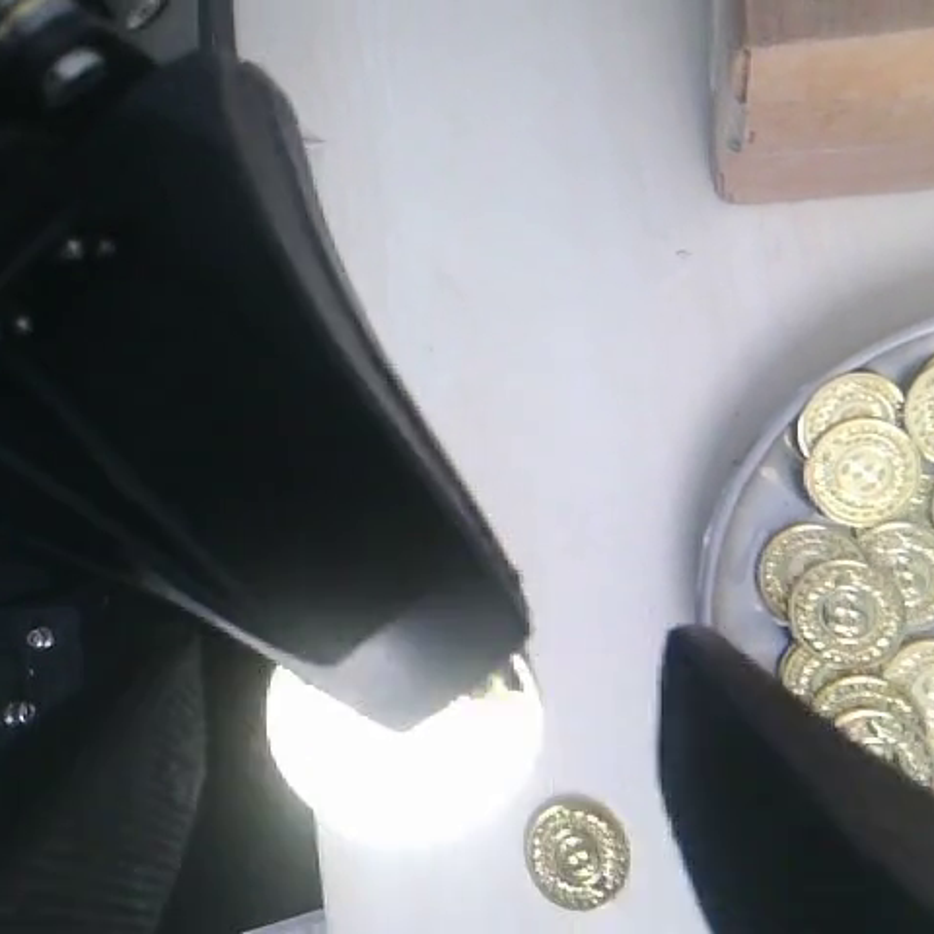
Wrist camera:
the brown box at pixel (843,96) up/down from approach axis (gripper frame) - up by 2.7 in
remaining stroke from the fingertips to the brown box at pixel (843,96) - 6.7 in
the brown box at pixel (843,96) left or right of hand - right
